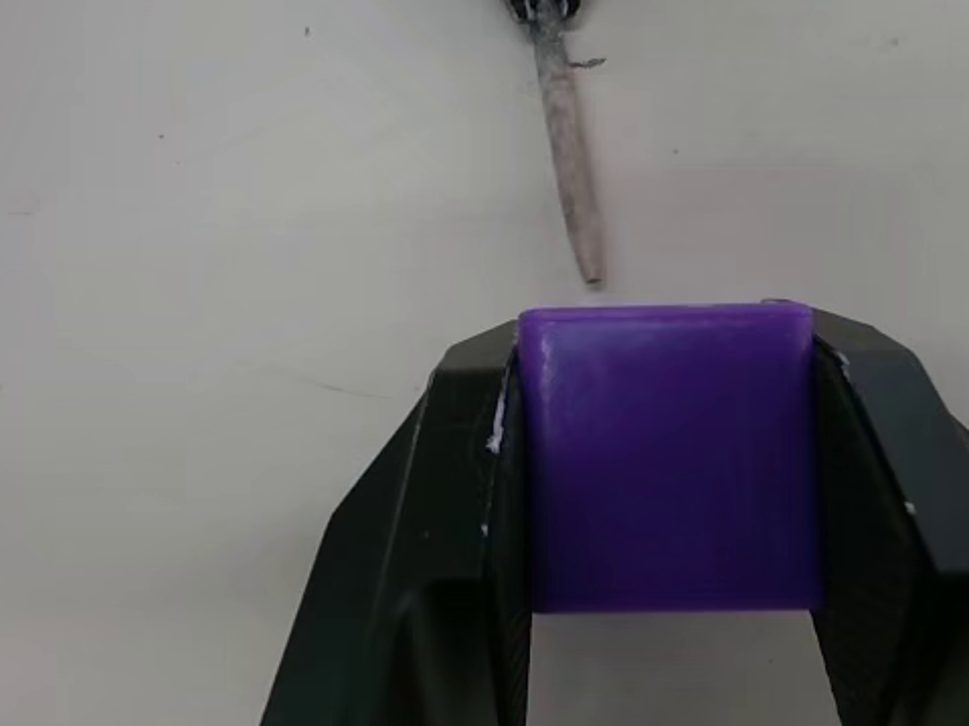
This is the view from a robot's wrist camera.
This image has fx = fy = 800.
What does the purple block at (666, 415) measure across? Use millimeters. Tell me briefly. Edge to edge, the purple block at (666, 415) spans 27 mm.
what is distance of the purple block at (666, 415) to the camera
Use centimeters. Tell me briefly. Along the camera's viewing axis, the purple block at (666, 415) is 7.7 cm out.
